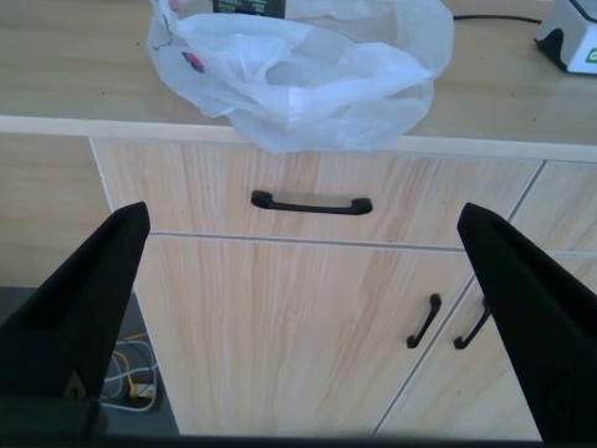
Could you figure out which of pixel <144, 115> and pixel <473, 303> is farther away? Pixel <473, 303>
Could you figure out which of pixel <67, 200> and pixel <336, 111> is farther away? Pixel <67, 200>
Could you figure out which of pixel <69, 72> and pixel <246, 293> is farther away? Pixel <246, 293>
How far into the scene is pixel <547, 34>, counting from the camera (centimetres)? Approx. 55.4 cm
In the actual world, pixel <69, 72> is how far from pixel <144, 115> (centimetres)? Approx. 13.3 cm
